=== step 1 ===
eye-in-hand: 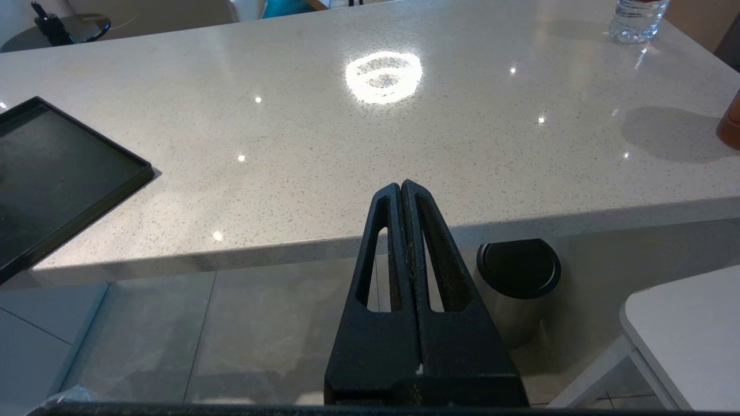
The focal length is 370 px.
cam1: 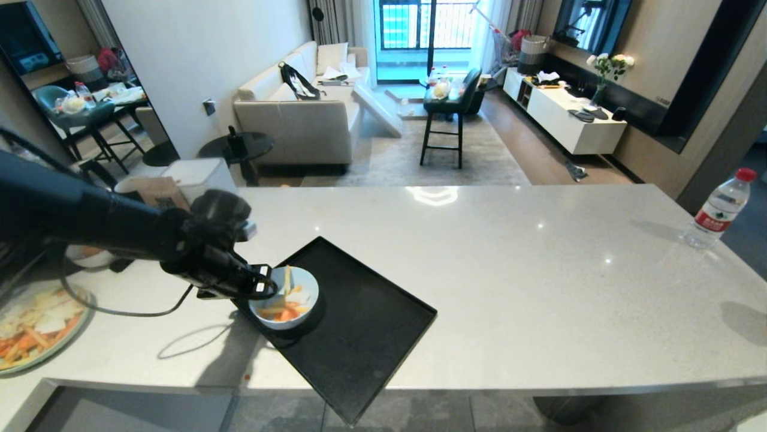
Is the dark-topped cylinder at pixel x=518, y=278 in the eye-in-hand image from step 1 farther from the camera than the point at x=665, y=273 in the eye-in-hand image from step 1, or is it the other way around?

The dark-topped cylinder at pixel x=518, y=278 in the eye-in-hand image from step 1.

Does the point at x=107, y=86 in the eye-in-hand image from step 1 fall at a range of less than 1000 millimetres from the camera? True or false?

True.

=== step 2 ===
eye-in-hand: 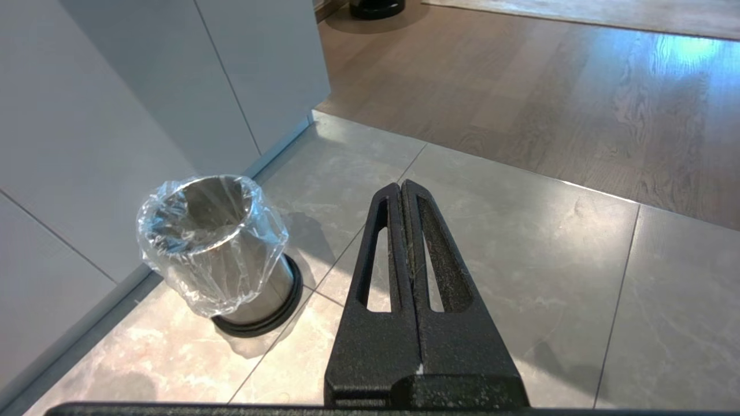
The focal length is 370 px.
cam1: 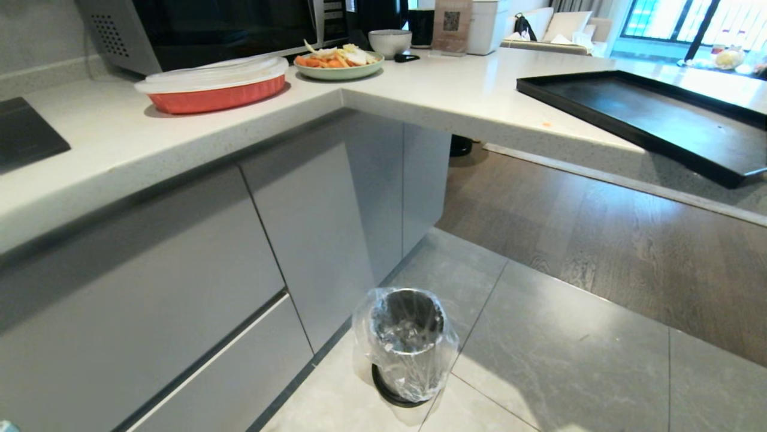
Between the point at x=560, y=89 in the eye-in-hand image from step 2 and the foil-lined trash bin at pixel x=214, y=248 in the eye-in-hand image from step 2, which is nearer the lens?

The foil-lined trash bin at pixel x=214, y=248 in the eye-in-hand image from step 2.

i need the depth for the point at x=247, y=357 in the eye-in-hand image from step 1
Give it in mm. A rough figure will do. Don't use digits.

One thousand one hundred twenty-five millimetres.

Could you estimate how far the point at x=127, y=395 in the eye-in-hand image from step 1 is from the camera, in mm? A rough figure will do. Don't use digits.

One thousand eighty-five millimetres.

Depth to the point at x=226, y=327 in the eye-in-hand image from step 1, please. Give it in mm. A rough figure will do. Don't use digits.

One thousand one hundred ninety-four millimetres.

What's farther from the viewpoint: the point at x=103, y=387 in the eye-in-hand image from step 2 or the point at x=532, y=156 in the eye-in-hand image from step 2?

The point at x=532, y=156 in the eye-in-hand image from step 2.

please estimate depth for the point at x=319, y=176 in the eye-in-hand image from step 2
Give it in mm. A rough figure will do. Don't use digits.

One thousand one hundred four millimetres.

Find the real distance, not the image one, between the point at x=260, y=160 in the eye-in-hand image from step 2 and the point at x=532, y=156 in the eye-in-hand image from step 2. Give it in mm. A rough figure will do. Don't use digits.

Seven hundred eighty-four millimetres.

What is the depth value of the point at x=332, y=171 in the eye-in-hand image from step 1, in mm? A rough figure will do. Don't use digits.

Four hundred thirty-seven millimetres.

